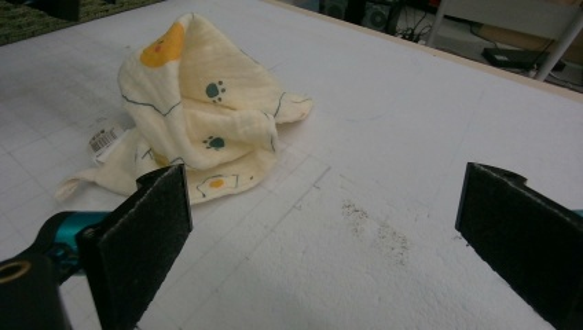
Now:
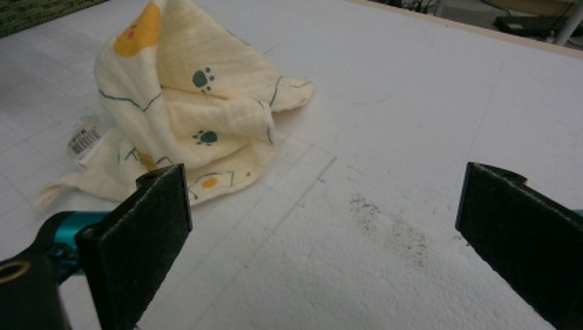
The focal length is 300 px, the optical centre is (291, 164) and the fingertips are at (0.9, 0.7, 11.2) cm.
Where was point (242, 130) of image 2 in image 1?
[248, 138]
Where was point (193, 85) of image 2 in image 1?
[205, 96]
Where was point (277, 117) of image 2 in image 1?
[279, 128]
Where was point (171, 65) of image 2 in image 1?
[187, 77]
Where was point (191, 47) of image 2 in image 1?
[207, 62]
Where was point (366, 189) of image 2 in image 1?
[356, 196]
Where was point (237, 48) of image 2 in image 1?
[247, 66]
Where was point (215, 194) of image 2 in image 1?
[220, 194]
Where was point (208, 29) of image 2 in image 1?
[223, 47]
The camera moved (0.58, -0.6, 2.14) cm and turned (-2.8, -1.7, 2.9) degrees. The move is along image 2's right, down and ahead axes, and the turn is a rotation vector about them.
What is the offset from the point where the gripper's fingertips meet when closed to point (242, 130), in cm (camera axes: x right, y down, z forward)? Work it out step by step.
In image 1: (248, 138)
Lens distortion: small
With the camera's turn undone = (248, 138) rotated by (2.8, 1.7, -2.9) degrees = (255, 125)
Shift in x = 255 - 242 = 13 px
Pixels from centre = 255 - 291 = -36 px
Depth = (focal length * move right - pixels from centre * move ahead) / shift = (300 * 0.58 - (-36) * 2.14) / 13 = (174 - (-77.04)) / 13 = 251.04 / 13 = 19.3 cm
Right of the camera = (x - centre x) * depth / focal length = (242 - 291) * 19.3 / 300 = -3.2 cm
Down from the camera = (y - centre y) * depth / focal length = (130 - 164) * 19.3 / 300 = -2.2 cm
From the fingertips = (right, down, depth) - fingertips = (-3.2, -2.2, 19.3) - (0.9, 0.7, 11.2) = (-4.1, -2.9, 8.1) cm
Would the fingertips close on that exact spot? no
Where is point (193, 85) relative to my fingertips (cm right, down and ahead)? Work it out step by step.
In image 1: (205, 96)
Lens distortion: small
With the camera's turn undone = (205, 96) rotated by (2.8, 1.7, -2.9) degrees = (210, 85)
Shift in x = 210 - 193 = 17 px
Pixels from centre = 210 - 291 = -81 px
Depth = (focal length * move right - pixels from centre * move ahead) / shift = (300 * 0.58 - (-81) * 2.14) / 17 = (174 - (-173.34)) / 17 = 347.34 / 17 = 20.4 cm
Right of the camera = (x - centre x) * depth / focal length = (193 - 291) * 20.4 / 300 = -6.7 cm
Down from the camera = (y - centre y) * depth / focal length = (85 - 164) * 20.4 / 300 = -5.4 cm
From the fingertips = (right, down, depth) - fingertips = (-6.7, -5.4, 20.4) - (0.9, 0.7, 11.2) = (-7.6, -6.1, 9.2) cm
Would the fingertips close on that exact spot? no
